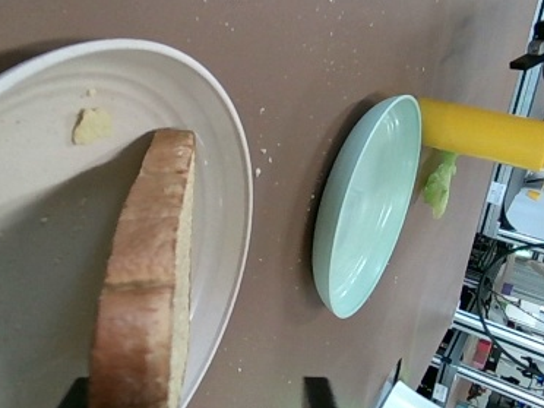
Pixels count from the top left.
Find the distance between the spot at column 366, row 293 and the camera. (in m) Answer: approx. 0.546 m
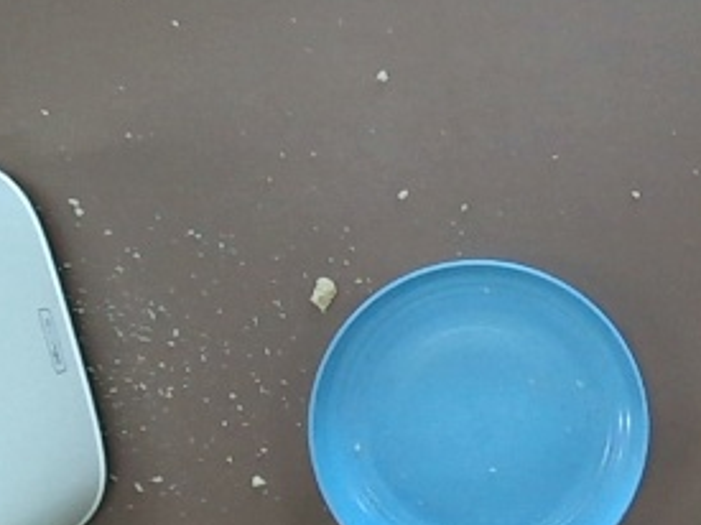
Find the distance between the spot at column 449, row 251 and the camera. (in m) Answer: approx. 0.585 m
